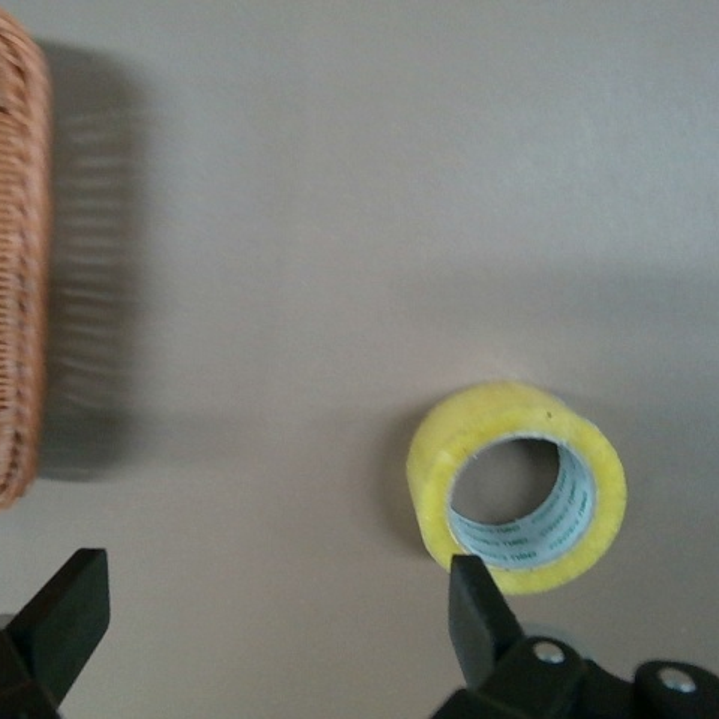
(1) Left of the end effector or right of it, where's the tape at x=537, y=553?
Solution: right
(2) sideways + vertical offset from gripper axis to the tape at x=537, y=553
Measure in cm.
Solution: right: 13.4cm / down: 5.7cm
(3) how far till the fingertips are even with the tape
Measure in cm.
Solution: 15.6cm
